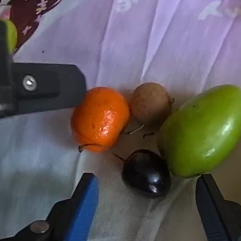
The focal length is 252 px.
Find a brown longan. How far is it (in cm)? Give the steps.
Location: (150, 101)
Opposite edges: (135, 120), (166, 89)
Size in pixels = √((166 - 135)² + (120 - 89)²) = 44 px
Physical size ≈ 2.4 cm
Distance = focal length × physical size / size in pixels = 252 × 2.4 / 44 = 13.7 cm
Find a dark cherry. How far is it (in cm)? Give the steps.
Location: (146, 179)
Opposite edges: (124, 160), (170, 185)
Size in pixels = √((170 - 124)² + (185 - 160)²) = 52 px
Physical size ≈ 2.7 cm
Distance = focal length × physical size / size in pixels = 252 × 2.7 / 52 = 13.1 cm
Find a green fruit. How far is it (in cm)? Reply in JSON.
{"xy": [203, 131], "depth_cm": 11.5}
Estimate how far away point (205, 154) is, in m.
0.114
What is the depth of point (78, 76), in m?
0.107
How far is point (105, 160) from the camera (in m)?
0.147
